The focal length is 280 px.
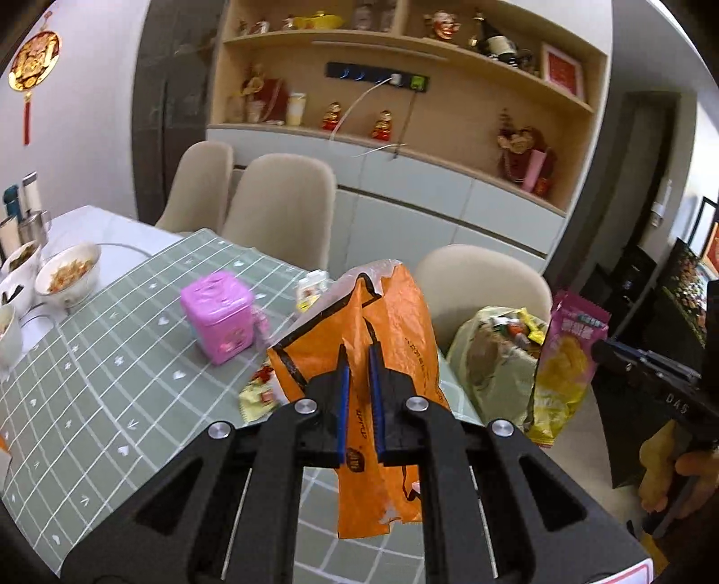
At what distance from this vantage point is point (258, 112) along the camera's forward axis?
110.5 centimetres

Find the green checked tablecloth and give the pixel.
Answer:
(113, 382)

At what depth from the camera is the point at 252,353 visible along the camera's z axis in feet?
1.156

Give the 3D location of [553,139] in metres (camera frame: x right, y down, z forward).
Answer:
(0.912, -0.679, 0.902)

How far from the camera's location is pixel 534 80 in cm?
64.9

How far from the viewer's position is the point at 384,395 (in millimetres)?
83

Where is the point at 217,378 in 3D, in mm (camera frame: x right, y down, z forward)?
(-178, 118, 307)

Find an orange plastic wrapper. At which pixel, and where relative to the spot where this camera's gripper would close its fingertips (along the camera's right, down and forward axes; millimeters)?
[387,315], offset (14, -21, -3)

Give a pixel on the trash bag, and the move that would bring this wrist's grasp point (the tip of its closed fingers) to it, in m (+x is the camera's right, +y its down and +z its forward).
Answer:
(490, 360), offset (0.209, 0.080, 0.256)

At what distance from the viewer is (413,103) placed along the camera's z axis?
1.035m

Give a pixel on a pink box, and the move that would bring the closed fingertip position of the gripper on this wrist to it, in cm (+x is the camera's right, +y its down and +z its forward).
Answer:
(218,321), offset (-15.3, 0.5, 14.8)

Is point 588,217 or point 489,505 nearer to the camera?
point 489,505

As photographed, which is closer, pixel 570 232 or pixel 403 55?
pixel 403 55

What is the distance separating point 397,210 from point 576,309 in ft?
3.086

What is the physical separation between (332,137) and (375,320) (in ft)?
3.371

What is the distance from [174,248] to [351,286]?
0.544 meters

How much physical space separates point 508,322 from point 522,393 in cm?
16.3

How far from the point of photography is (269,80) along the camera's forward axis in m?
1.080

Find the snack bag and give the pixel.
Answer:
(564,360)

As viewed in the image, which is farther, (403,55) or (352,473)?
(403,55)

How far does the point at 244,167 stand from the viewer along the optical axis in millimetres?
1127

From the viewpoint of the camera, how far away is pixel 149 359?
0.965 feet
